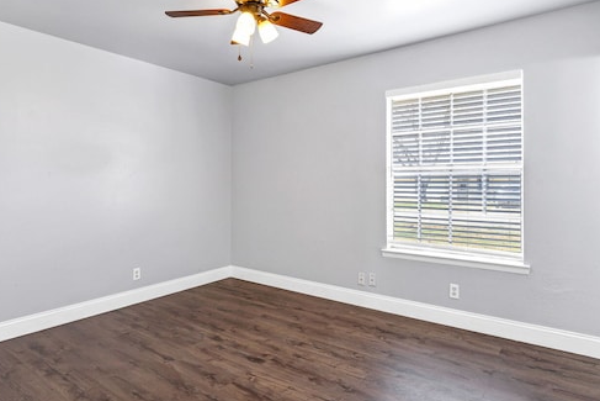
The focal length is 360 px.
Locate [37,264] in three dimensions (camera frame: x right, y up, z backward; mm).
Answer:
(-2378, -572, -3304)

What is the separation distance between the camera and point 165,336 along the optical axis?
10.5 ft

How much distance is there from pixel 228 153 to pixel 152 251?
1.67 metres

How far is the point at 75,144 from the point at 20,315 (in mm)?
1591

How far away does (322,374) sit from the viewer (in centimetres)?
258

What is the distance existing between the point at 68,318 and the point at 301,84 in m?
3.46

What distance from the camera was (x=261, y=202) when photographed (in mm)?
4796

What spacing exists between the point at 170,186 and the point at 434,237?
9.93ft

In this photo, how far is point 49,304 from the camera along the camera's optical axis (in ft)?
11.1

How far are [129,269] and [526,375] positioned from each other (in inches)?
147

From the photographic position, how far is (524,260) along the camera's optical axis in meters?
3.02

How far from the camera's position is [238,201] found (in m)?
5.06

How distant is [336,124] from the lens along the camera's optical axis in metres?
4.05

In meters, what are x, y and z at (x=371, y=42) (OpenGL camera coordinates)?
(0.69, 1.54, -3.44)

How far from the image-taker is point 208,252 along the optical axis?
15.9 ft

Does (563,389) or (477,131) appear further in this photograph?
(477,131)

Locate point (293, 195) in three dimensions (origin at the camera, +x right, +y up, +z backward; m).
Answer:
(-0.08, 0.07, -4.47)

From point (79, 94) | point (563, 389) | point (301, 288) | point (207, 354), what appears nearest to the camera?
point (563, 389)

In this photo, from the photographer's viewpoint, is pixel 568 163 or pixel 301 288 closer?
pixel 568 163

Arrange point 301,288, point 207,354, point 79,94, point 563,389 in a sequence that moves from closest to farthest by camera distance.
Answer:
1. point 563,389
2. point 207,354
3. point 79,94
4. point 301,288

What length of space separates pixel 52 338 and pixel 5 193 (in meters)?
1.30

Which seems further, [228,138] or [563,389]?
[228,138]

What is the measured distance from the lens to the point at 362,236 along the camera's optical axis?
392 cm
